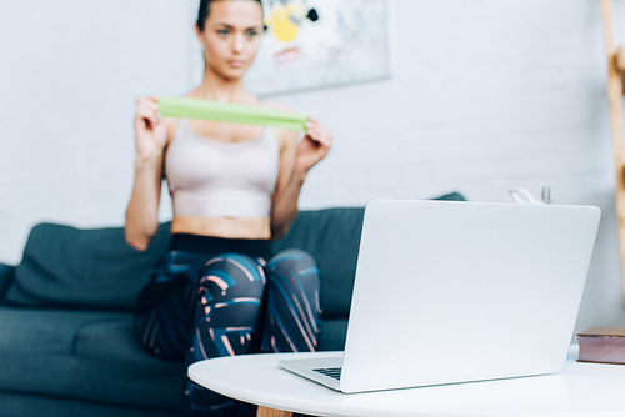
When you look at this picture and think about how far things are from the camera, which would you say is nearer, the sports bra @ <221, 174> or the couch cushion @ <83, 267>? the sports bra
Tell me the distance from the viewpoint to the green resistance band. 1.79 meters
